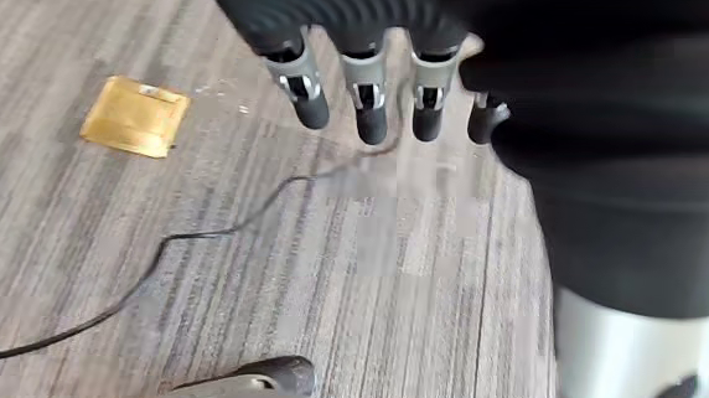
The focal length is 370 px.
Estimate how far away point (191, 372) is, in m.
0.498
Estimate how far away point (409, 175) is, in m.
0.669
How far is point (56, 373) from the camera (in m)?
0.454
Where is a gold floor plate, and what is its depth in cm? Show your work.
Pixel: (136, 118)
Edges: (125, 150), (144, 84)
Size in the image = sqrt((144 - 125)^2 + (150 - 84)^2) = 69 px
Real size ≈ 10.6 cm
Distance from the camera = focal length * real size / size in the image = 370 * 10.6 / 69 = 56.8 cm
